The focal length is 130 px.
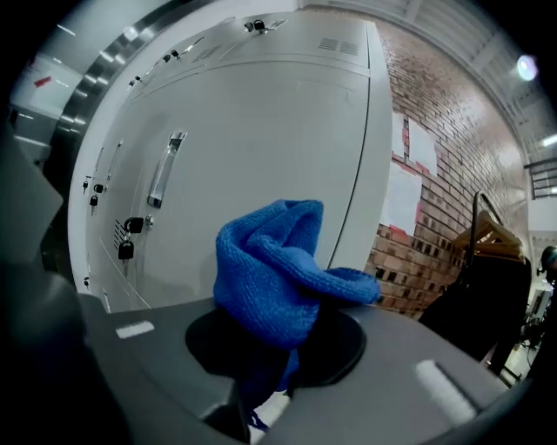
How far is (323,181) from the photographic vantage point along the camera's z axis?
103 millimetres

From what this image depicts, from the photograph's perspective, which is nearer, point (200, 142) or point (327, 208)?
point (327, 208)

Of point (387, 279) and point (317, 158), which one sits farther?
point (387, 279)

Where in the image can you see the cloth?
(272, 276)

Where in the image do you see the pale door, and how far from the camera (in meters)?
(261, 147), 0.113 meters

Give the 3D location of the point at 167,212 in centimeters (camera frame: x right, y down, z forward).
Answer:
(-13.4, -1.2, 13.1)

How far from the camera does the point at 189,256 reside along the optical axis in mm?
123

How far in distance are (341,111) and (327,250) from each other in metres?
0.136

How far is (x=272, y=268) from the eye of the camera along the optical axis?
6.7 cm

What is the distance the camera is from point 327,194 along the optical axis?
10.2 centimetres

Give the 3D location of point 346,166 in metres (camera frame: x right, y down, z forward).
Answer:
(0.058, -0.048, 0.100)

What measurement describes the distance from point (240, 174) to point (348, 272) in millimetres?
117

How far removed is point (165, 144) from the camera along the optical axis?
13.7cm

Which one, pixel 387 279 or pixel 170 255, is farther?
pixel 387 279

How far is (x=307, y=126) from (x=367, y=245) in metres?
0.119

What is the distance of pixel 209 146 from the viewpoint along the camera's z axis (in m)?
0.123

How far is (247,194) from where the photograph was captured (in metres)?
0.114

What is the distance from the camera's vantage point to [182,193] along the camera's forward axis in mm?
127

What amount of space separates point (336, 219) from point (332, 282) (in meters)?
0.053
